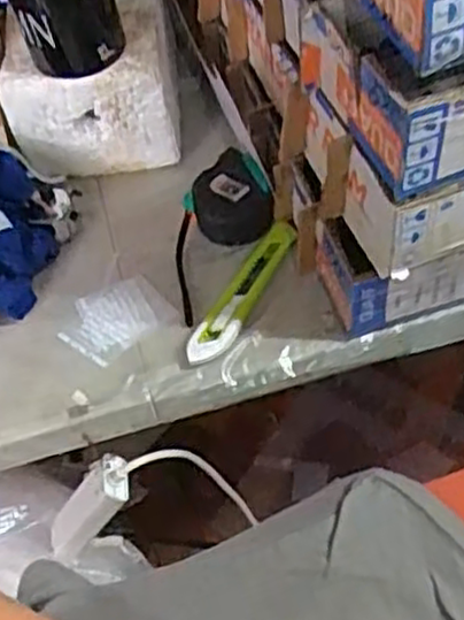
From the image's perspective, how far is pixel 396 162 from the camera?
0.515m

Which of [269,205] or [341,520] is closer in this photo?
[341,520]

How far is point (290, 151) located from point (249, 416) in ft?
2.638

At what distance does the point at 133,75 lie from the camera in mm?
723

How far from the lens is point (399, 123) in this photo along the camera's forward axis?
0.492 m

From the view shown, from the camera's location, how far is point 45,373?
69.0cm

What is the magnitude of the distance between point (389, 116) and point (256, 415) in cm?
96.6

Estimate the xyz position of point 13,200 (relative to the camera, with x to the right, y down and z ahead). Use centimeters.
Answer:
(-19.8, -9.9, 75.4)

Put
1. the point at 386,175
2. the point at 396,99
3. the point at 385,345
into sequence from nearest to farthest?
the point at 396,99, the point at 386,175, the point at 385,345

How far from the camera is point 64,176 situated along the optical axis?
810mm

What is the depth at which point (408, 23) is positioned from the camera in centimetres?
45.9

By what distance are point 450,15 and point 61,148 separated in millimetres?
444

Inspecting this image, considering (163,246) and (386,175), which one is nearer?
(386,175)

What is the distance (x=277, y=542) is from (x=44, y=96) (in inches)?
18.73

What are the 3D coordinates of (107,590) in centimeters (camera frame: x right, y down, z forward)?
(-6.6, 15.0, 43.4)

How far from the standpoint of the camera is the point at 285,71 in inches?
25.96

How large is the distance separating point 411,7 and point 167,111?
0.348m

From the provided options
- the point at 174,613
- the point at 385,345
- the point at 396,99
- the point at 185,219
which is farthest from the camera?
the point at 185,219

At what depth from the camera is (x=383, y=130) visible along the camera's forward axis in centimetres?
51.9

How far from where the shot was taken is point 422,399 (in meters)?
1.609

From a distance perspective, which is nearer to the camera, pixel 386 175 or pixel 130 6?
pixel 386 175

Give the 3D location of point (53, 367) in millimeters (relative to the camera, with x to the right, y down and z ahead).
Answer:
(-150, 49, 694)

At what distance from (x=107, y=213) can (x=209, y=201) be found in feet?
0.357
